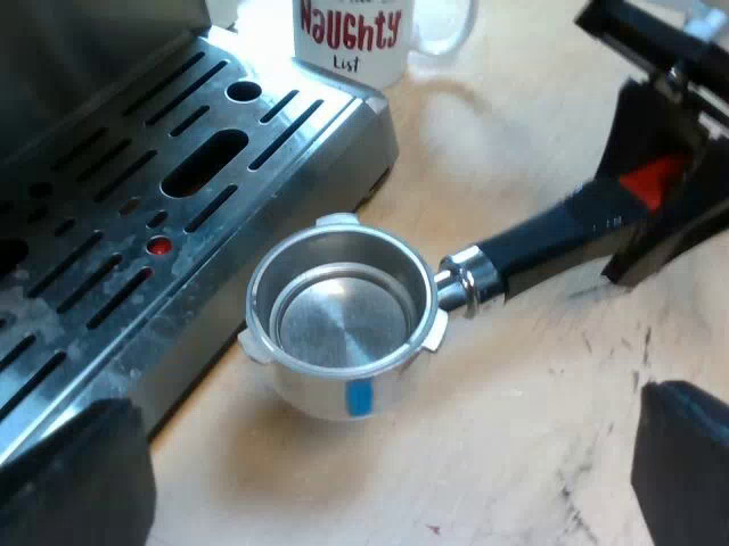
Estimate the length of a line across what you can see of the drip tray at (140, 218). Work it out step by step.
True size ≈ 13.3 cm
Edge pixels: (42, 143), (240, 323)
Size in the image = √((240 − 42)² + (323 − 143)²) = 268 px
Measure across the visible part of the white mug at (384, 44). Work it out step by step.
True size ≈ 11.5 cm
Edge pixels: (294, 44), (461, 44)
Size in the image = 461 − 294 = 167 px
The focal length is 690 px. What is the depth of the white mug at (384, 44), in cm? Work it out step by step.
Distance from the camera = focal length × true size / size in the image = 690 × 11.5 / 167 = 47.5 cm
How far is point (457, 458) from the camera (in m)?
0.305
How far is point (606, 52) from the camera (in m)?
0.518
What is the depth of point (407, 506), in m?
0.290
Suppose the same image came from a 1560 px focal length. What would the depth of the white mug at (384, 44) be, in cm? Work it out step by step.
Distance from the camera = focal length × true size / size in the image = 1560 × 11.5 / 167 = 107.4 cm
